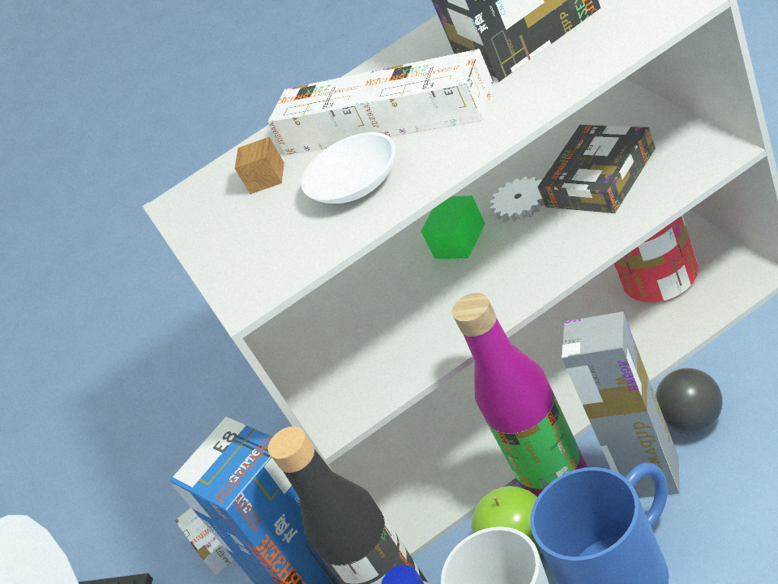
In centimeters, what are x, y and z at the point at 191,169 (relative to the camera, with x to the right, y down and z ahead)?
(-29.0, -18.1, 171.1)

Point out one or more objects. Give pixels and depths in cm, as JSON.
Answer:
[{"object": "bottle", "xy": [516, 400], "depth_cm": 91.5}, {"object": "block", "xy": [259, 165], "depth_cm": 95.7}]

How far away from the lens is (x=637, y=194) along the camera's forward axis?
3.344 feet

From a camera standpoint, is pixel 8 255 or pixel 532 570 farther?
pixel 8 255

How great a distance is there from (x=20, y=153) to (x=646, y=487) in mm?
1383

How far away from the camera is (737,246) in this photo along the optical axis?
45.00 inches

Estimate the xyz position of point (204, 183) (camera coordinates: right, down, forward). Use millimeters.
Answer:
(-162, -95, 1021)

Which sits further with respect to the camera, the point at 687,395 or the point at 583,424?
the point at 583,424

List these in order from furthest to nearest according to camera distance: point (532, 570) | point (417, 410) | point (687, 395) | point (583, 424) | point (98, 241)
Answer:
point (98, 241) → point (417, 410) → point (583, 424) → point (687, 395) → point (532, 570)

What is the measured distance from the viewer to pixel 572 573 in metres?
0.87

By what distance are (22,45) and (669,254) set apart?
5.566 ft

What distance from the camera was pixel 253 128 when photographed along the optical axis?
1726 mm

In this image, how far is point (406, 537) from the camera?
104.5cm

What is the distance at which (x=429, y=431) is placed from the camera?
3.702ft

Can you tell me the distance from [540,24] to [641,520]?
40.0 cm

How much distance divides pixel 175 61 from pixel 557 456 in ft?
4.22

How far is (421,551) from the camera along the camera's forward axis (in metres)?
1.03

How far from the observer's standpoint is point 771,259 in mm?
1110
